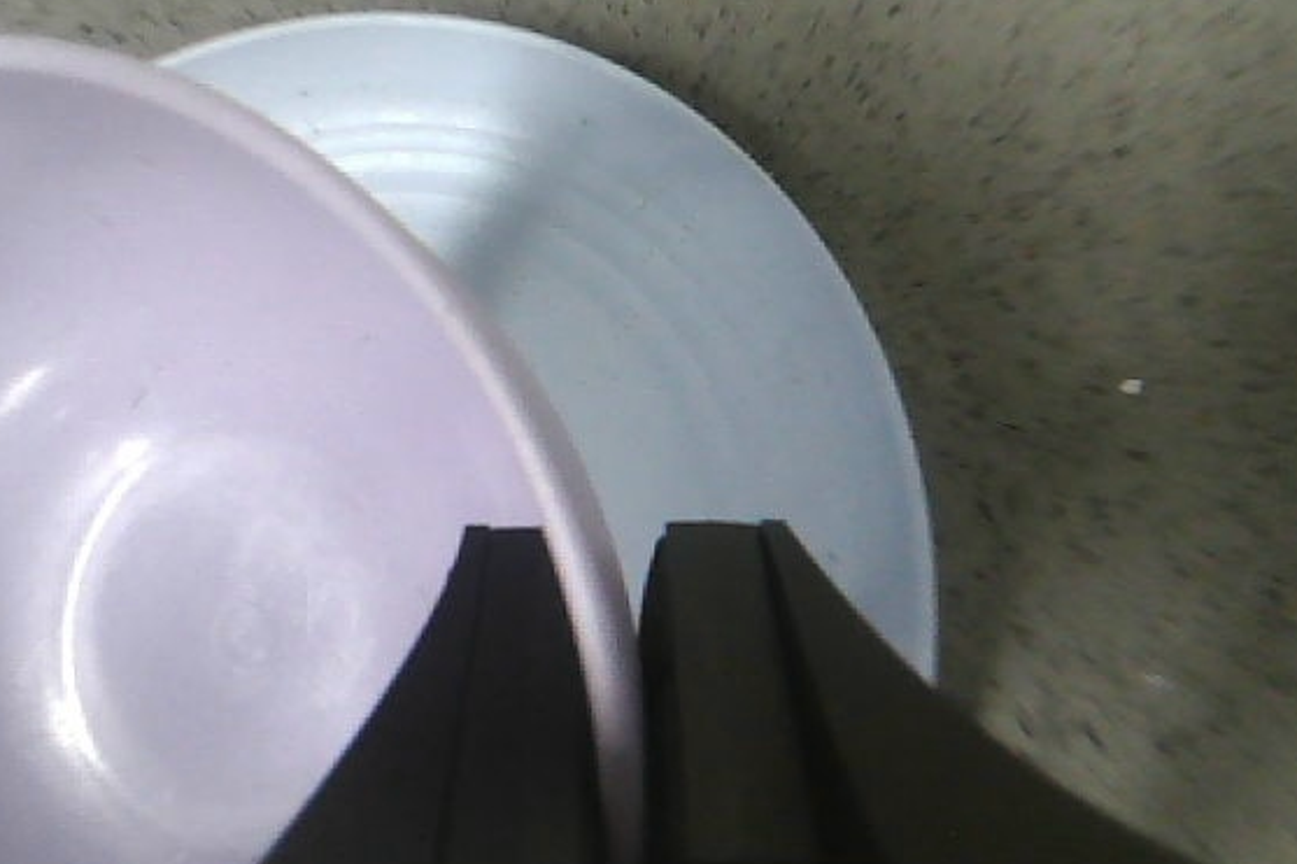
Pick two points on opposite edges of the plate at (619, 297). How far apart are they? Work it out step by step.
True size ≈ 15.7 cm
Endpoints: (375, 15), (935, 663)
Size in pixels = √((935 - 375)² + (663 - 15)²) = 856 px
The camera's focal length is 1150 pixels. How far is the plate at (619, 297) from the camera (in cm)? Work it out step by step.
Distance = focal length · true size / size in pixels = 1150 · 15.7 / 856 = 21.1 cm
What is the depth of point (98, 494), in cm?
15.9
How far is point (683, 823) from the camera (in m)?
0.077
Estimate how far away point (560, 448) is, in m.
0.095
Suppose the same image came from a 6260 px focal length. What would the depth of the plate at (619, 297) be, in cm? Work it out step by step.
Distance = focal length · true size / size in pixels = 6260 · 15.7 / 856 = 114.8 cm
